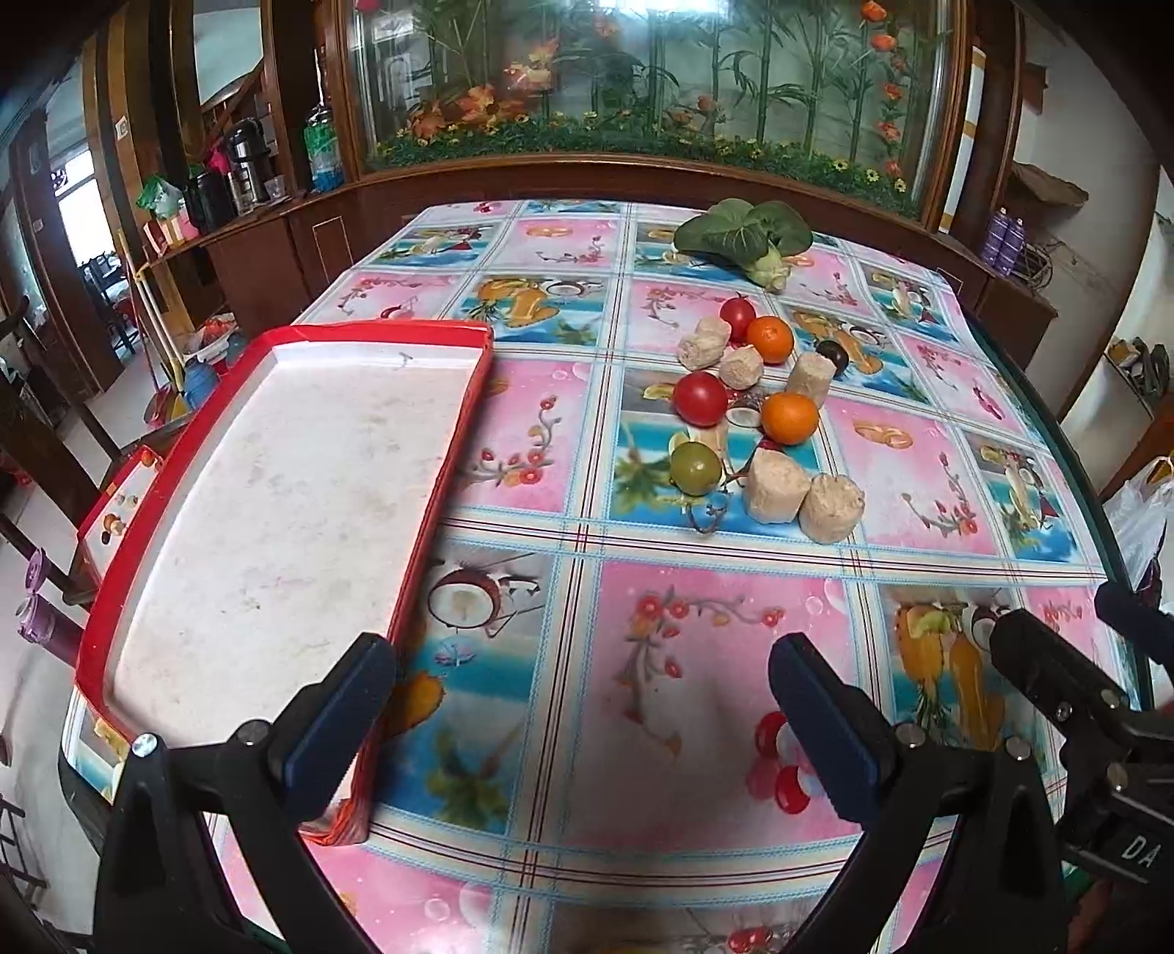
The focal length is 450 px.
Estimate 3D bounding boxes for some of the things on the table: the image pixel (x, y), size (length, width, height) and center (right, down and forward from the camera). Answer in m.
beige cylindrical chunk: [833, 505]; [0.030, 0.028, 0.026]; [0.122, 0.017, 0.205] m
beige cylindrical chunk: [776, 486]; [0.030, 0.024, 0.029]; [0.092, 0.007, 0.211] m
green tomato: [695, 470]; [0.024, 0.021, 0.022]; [0.053, -0.001, 0.221] m

